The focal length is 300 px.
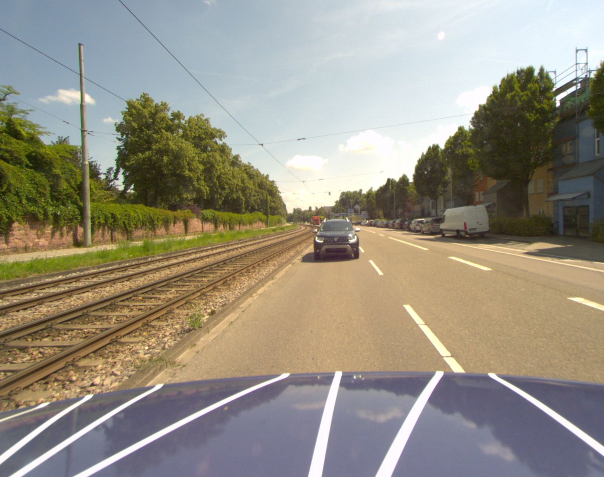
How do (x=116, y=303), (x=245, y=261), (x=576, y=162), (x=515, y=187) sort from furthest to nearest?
(x=515, y=187) > (x=576, y=162) > (x=245, y=261) > (x=116, y=303)

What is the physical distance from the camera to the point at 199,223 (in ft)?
116

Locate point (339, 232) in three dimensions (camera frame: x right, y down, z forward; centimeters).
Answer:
(178, -28, 1336)

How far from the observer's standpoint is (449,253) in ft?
42.6

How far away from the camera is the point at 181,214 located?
31.1 meters

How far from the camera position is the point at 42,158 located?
54.3ft

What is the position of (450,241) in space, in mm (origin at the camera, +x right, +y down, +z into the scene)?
(11126, 257, 21044)

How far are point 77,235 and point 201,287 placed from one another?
14469 millimetres

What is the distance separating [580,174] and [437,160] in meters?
25.7

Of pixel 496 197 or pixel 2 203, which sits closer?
pixel 2 203

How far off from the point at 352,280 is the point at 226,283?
348 cm

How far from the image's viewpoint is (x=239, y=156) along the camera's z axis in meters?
58.7

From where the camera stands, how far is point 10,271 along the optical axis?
9.87 m

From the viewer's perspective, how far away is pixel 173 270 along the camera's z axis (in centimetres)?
1171

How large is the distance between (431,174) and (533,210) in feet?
61.9

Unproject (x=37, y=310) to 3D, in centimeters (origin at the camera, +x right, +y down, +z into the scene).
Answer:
(-527, 143, 690)

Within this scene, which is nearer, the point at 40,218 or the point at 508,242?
the point at 40,218

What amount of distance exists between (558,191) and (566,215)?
5.11m

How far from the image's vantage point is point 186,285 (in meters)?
9.01

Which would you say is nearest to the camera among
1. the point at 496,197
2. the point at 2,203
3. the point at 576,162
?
the point at 2,203

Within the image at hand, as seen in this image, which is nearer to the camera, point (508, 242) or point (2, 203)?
point (2, 203)

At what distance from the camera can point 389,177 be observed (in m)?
71.3

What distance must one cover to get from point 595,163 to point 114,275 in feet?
86.4
